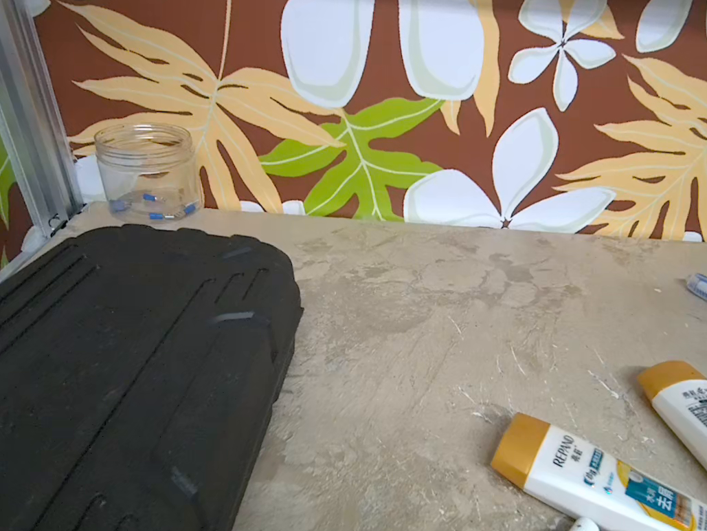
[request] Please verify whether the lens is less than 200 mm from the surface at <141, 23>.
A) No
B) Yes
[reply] A) No
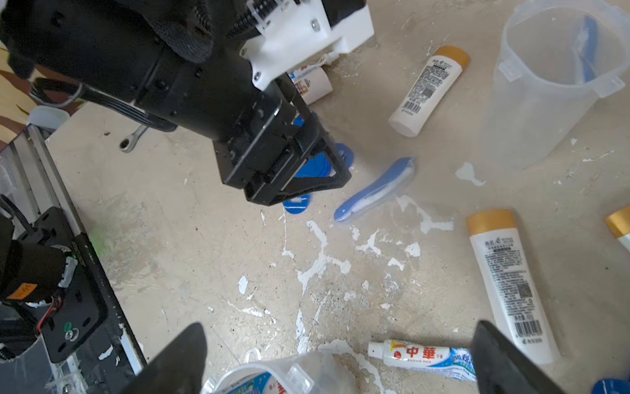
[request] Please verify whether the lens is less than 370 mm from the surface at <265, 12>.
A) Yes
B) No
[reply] A) Yes
